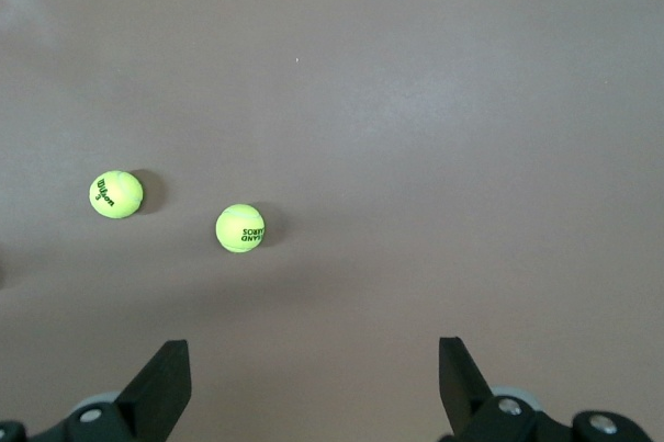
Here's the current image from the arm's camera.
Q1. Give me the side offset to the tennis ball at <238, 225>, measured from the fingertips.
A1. left: 129 mm

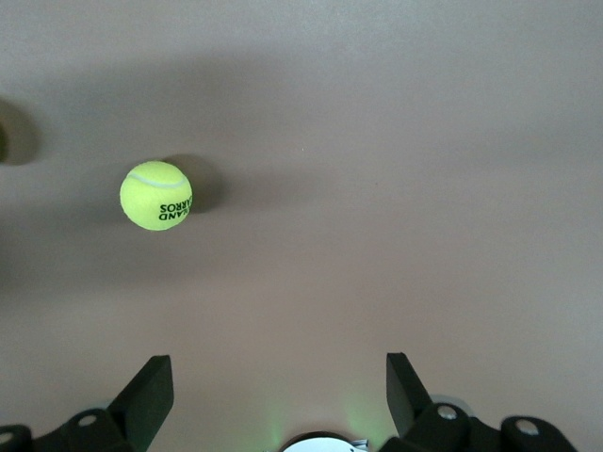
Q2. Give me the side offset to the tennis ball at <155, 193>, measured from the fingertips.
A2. left: 126 mm

